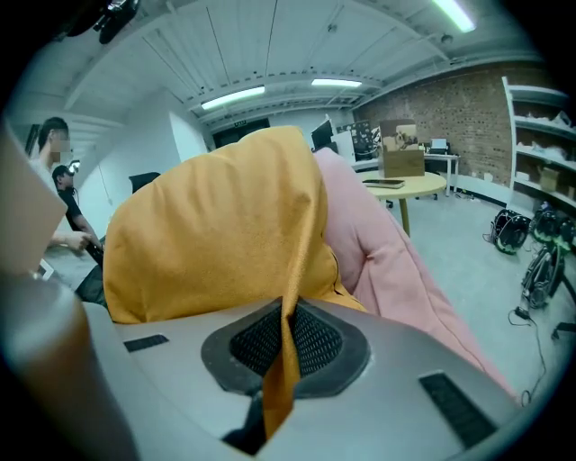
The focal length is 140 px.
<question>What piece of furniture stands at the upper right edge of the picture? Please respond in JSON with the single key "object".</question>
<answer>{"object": "white shelving unit"}</answer>
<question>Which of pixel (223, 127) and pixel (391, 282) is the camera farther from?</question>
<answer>pixel (223, 127)</answer>
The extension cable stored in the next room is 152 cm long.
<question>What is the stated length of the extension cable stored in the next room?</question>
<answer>152 cm</answer>
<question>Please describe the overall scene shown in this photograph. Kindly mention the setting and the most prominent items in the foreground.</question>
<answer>The photograph shows a wide-angle view of a bright indoor workspace with a white ceiling, strip lights and a brick wall. In the foreground, a large yellow-orange fabric item rests on or against a grey surface, with a pink fabric item behind it. People are visible at the left, and a round table stands in the background.</answer>
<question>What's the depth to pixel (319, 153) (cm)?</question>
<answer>roughly 36.4cm</answer>
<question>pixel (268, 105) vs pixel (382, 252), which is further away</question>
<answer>pixel (268, 105)</answer>
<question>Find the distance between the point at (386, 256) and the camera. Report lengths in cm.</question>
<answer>roughly 21.3cm</answer>
